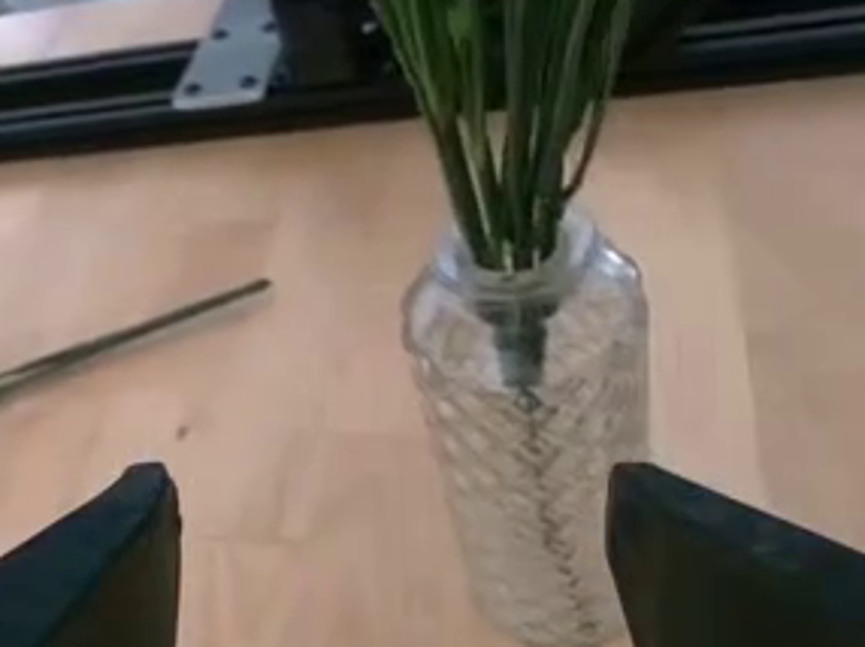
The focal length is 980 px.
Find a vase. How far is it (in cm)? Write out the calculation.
Position in the image: (524, 340)
Edge pixels: (430, 429), (645, 429)
Size in the image = 645 - 430 = 215 px
Physical size ≈ 4.8 cm
Depth = focal length * physical size / size in the image = 980 * 4.8 / 215 = 21.9 cm
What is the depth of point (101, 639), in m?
0.08
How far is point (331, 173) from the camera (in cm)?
46.5
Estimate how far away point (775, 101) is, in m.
0.42
